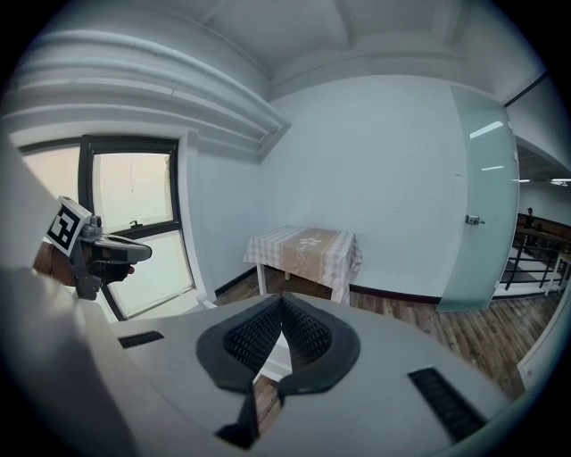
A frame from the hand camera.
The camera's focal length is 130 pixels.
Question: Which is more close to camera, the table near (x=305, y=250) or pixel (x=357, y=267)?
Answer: the table near (x=305, y=250)

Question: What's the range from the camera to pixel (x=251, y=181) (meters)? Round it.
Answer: 1.7 m

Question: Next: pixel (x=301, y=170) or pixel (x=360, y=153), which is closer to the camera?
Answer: pixel (x=360, y=153)

